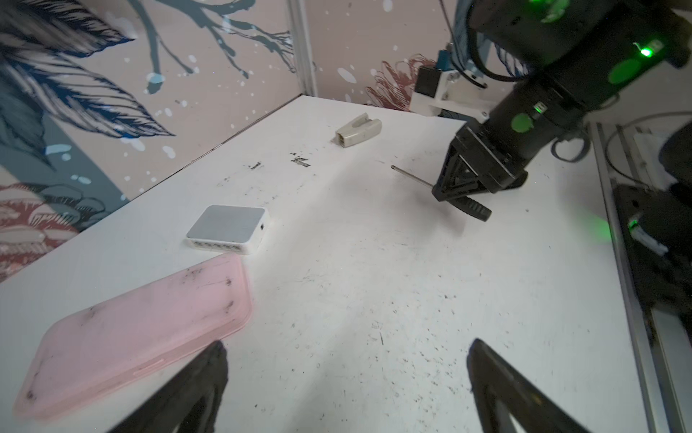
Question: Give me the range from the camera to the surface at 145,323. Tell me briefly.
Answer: In camera coordinates, the surface at 145,323 has a depth of 0.249m.

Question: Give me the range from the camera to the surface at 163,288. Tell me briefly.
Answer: In camera coordinates, the surface at 163,288 has a depth of 0.275m.

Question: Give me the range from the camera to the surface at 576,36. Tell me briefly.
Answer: In camera coordinates, the surface at 576,36 has a depth of 0.163m.

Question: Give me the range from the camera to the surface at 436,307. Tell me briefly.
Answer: In camera coordinates, the surface at 436,307 has a depth of 0.266m.

